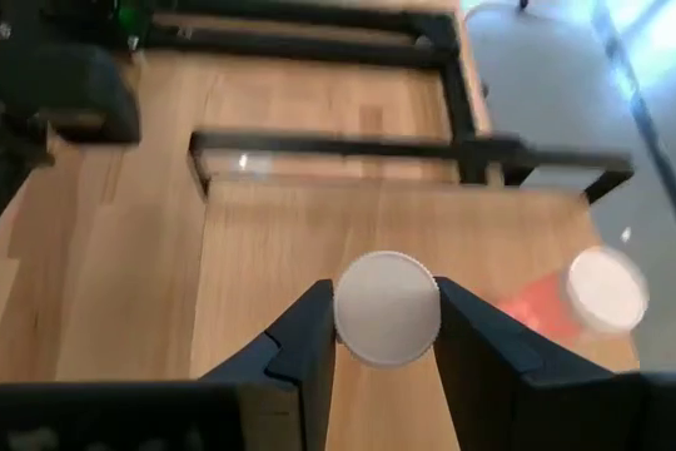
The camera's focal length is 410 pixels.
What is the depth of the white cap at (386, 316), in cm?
9.3
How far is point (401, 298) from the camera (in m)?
0.094
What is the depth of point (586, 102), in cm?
168.8
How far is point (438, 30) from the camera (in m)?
0.437
